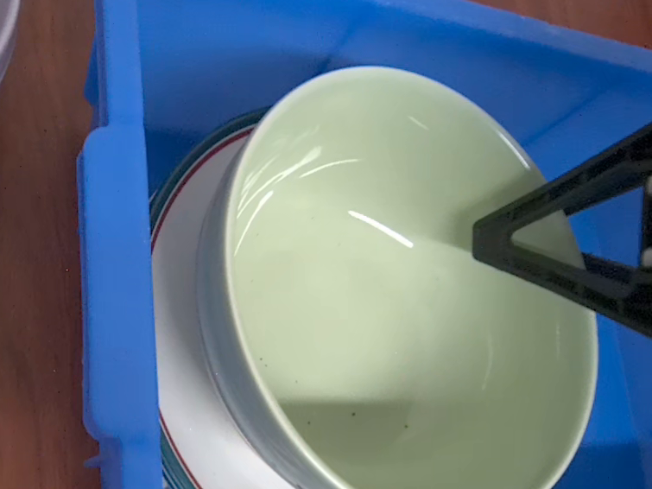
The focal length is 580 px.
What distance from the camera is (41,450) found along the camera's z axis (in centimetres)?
21.5

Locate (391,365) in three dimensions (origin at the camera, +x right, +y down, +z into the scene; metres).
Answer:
(0.027, 0.052, 0.273)

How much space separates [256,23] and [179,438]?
0.157 meters

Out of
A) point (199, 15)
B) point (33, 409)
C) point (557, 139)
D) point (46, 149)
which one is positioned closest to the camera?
point (33, 409)

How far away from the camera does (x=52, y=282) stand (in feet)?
0.800

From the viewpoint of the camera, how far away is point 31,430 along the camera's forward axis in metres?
0.216

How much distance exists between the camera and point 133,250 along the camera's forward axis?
6.58 inches

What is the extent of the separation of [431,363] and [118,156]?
0.166m

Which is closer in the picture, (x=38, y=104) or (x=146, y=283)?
(x=146, y=283)

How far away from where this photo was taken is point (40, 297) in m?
0.238

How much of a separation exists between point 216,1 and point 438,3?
9.5 cm

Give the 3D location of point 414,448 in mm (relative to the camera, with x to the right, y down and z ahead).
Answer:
(36, 81, 252)

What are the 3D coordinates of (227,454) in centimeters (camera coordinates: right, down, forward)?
(-3.9, 7.8, 22.3)

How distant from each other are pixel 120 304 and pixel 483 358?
17.0cm

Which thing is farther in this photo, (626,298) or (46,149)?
(46,149)

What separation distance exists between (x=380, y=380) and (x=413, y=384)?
15 millimetres

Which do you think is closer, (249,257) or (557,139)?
(249,257)

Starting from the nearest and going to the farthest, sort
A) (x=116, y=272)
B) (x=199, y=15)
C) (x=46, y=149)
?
1. (x=116, y=272)
2. (x=199, y=15)
3. (x=46, y=149)

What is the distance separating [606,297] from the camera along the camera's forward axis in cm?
23.1

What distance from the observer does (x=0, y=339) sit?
0.222 metres

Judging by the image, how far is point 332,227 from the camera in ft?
0.904

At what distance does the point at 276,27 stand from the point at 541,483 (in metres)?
0.189

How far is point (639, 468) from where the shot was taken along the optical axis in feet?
1.313
